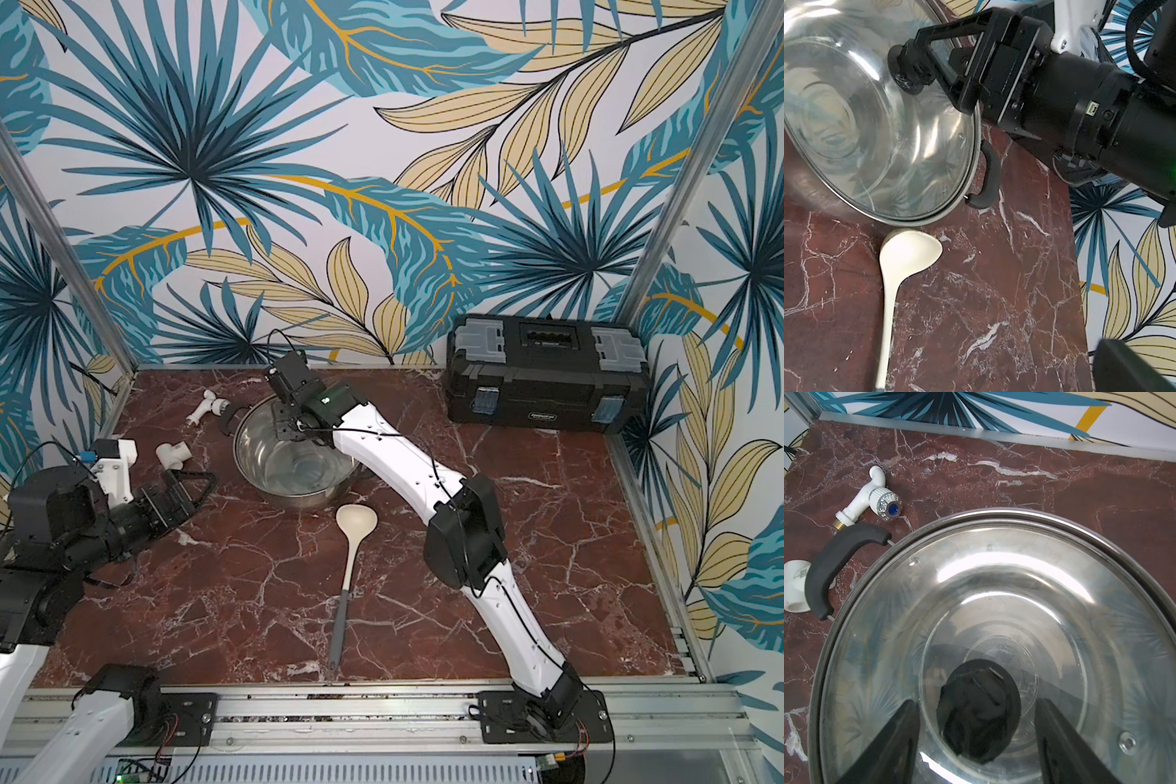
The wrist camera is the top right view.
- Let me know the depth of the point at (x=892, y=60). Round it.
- Somewhere near 30 centimetres.
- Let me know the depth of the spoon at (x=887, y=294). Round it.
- Somewhere near 41 centimetres.
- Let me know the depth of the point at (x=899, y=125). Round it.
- Somewhere near 46 centimetres.
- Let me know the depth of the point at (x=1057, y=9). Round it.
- Somewhere near 25 centimetres.
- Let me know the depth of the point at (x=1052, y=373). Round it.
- Somewhere near 70 centimetres.
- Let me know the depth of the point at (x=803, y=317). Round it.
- Somewhere near 33 centimetres.
